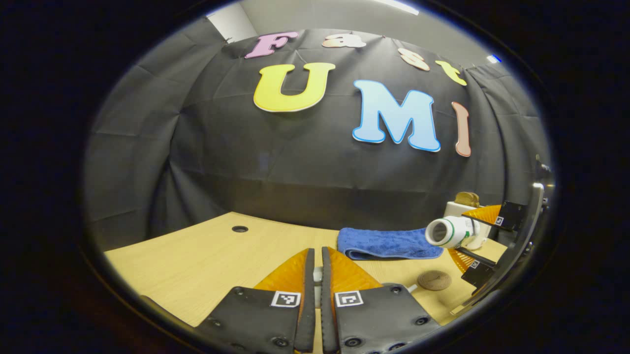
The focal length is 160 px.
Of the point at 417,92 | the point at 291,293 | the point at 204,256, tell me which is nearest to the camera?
the point at 291,293

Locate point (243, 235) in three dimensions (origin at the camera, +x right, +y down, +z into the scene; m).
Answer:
(-0.246, 0.203, 0.452)

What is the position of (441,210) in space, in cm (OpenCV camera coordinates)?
(55.3, 15.1, 54.4)

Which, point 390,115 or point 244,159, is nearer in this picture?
point 390,115

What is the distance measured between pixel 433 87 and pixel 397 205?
0.700 metres

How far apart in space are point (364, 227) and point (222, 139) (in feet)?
2.421

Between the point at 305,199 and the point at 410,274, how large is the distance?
1.552 ft

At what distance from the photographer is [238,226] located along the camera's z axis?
513 millimetres

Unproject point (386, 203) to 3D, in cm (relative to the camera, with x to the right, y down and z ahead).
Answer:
(26.3, 10.0, 57.5)

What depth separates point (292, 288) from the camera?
0.227 feet

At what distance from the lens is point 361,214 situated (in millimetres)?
591

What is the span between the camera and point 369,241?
0.439m

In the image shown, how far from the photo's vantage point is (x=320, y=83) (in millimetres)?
562

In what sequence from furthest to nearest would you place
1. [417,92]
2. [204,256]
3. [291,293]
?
[417,92], [204,256], [291,293]

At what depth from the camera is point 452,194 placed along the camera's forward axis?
53.1 centimetres

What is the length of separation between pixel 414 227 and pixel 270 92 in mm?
910

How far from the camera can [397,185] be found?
56.3cm

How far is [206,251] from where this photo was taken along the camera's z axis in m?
0.291

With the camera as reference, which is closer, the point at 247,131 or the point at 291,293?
the point at 291,293

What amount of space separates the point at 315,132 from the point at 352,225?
0.438m

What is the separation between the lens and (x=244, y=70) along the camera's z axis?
1.811 ft

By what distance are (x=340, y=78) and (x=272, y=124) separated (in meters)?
0.379

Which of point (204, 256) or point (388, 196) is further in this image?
point (388, 196)
